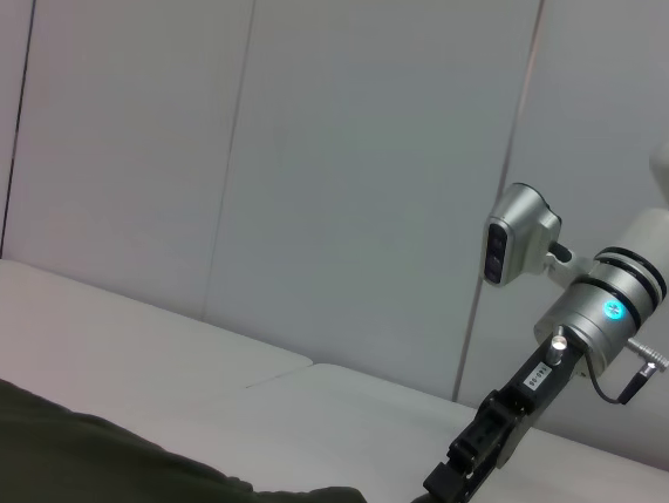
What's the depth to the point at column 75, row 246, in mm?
1036
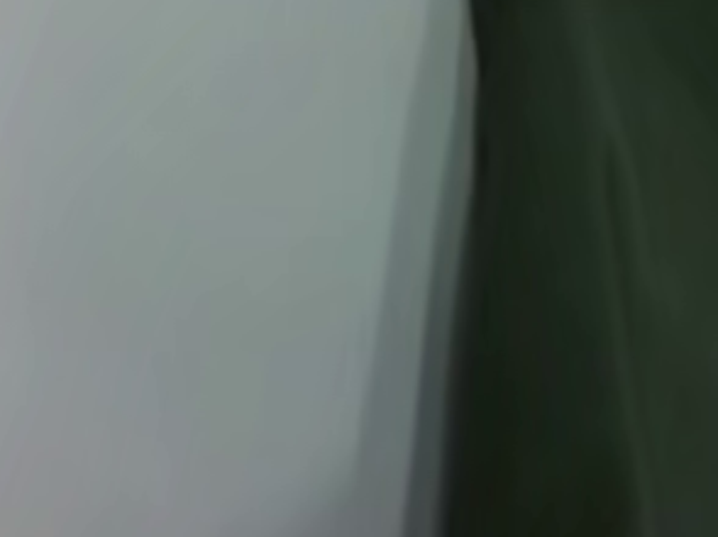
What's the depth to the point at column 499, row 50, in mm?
263
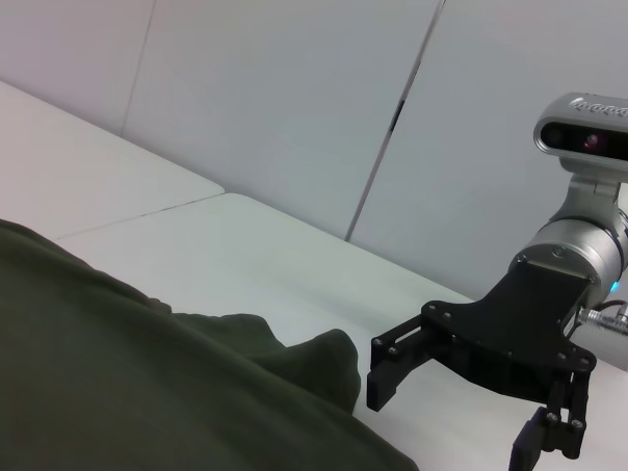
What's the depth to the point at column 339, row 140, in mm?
805
